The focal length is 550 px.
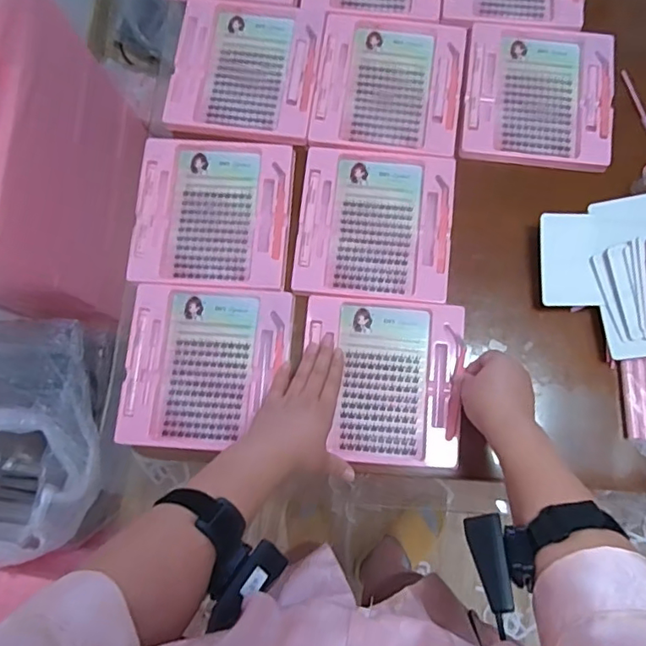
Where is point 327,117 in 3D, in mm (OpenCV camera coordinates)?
(8, -270, 729)

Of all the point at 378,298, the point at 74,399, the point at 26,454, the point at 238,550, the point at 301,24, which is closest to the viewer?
the point at 238,550

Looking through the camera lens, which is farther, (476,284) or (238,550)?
(476,284)

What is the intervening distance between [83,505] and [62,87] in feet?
2.81

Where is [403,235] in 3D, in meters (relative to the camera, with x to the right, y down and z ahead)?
(0.104, -0.112, 0.696)

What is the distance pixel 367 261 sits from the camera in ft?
2.27

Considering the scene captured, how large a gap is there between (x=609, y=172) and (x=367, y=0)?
41.0 centimetres

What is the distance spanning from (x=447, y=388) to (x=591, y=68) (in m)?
0.47

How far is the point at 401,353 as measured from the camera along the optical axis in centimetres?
66.1

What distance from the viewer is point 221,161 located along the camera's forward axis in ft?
2.42

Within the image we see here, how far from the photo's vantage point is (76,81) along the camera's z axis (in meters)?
1.26

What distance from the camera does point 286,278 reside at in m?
0.68

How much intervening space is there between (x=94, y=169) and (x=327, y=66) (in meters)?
0.82

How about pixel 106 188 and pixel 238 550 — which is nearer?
pixel 238 550

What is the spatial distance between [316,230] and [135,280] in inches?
9.08

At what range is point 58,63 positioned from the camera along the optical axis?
1187 mm

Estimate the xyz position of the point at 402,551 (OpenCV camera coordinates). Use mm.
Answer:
(190, 545, 1290)

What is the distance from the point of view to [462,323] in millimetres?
651

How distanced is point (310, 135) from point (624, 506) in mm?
1242

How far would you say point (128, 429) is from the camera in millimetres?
660

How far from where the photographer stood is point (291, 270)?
685 millimetres

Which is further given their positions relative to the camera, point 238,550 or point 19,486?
point 19,486

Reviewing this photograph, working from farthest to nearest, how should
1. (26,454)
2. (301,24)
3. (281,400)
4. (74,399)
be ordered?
(26,454) > (74,399) > (301,24) > (281,400)
